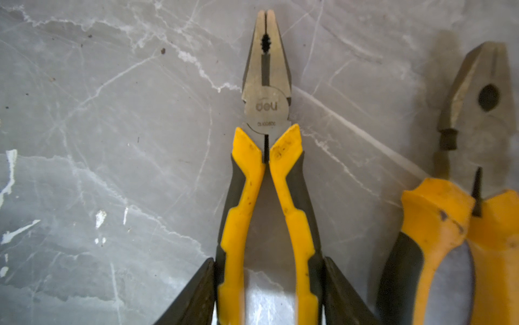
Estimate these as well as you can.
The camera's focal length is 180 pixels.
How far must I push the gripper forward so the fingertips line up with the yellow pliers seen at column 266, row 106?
For the fingertips to be even with the yellow pliers seen at column 266, row 106, the arm must advance 2.5 centimeters.
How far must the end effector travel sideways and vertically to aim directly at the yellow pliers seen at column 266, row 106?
To aim the arm at the yellow pliers seen at column 266, row 106, jog it 0.0 centimeters right and 7.2 centimeters up.
